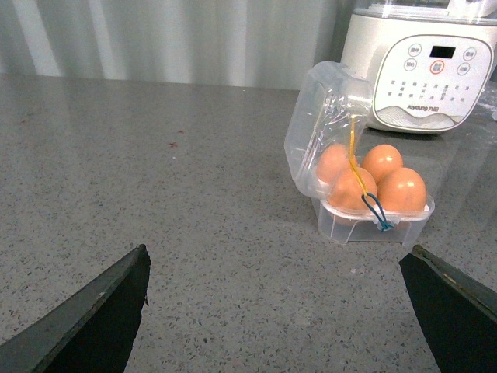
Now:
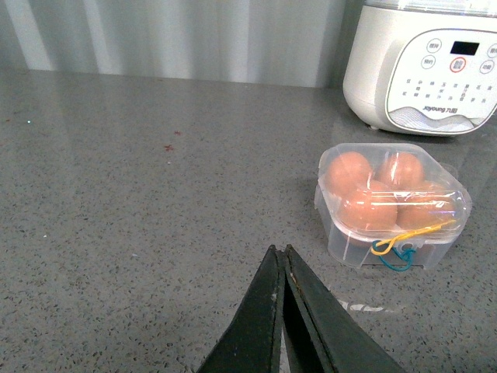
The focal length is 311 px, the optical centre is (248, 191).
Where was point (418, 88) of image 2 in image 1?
[402, 88]
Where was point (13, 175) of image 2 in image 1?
[32, 169]
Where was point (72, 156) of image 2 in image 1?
[85, 152]
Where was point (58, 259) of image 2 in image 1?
[79, 237]
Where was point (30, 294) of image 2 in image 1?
[57, 265]
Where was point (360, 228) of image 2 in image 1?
[344, 208]
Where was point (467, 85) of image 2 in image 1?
[446, 86]
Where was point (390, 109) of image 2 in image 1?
[377, 108]
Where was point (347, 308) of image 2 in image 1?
[334, 275]
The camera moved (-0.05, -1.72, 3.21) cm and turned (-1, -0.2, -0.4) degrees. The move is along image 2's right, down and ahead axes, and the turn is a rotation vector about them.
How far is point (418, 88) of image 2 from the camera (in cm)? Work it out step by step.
Same point in image 1: (402, 88)
Lens distortion: small
Corrected for the turn = (402, 88) rotated by (1, 0.2, 0.4) degrees = (405, 83)
Shift in x = 405 - 418 = -13 px
Pixels from centre = 405 - 248 = 157 px
Depth = (focal length * move right - pixels from centre * move ahead) / shift = (311 * (-0.05) - 157 * 3.21) / (-13) = (-15.55 - 503.97) / (-13) = -519.52 / (-13) = 40.0 cm
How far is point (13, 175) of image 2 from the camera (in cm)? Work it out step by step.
Same point in image 1: (32, 169)
Lens distortion: small
Corrected for the turn = (32, 169) rotated by (1, 0.2, 0.4) degrees = (33, 162)
Shift in x = 33 - 13 = 20 px
Pixels from centre = 33 - 248 = -215 px
Depth = (focal length * move right - pixels from centre * move ahead) / shift = (311 * (-0.05) - (-215) * 3.21) / 20 = (-15.55 - (-690.15)) / 20 = 674.6 / 20 = 33.7 cm
